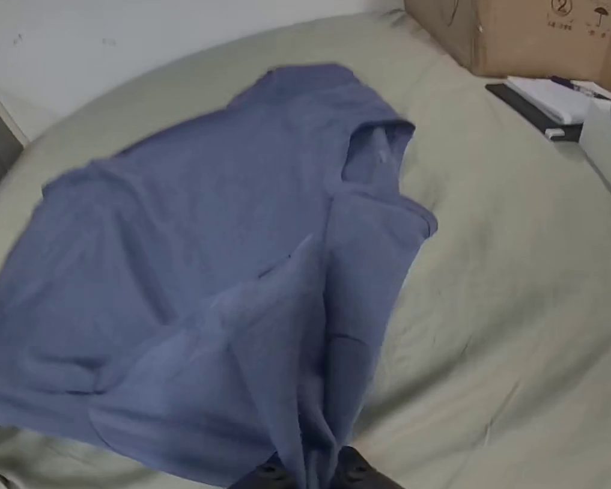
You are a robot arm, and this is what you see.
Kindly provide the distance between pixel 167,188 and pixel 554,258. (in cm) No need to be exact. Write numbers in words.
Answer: forty-one centimetres
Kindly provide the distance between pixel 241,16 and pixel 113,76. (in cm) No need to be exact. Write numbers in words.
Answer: fifty centimetres
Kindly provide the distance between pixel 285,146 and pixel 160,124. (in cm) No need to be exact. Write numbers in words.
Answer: thirty-four centimetres
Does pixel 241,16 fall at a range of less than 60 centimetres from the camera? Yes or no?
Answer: no
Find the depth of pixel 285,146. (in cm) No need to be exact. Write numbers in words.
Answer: thirty-nine centimetres
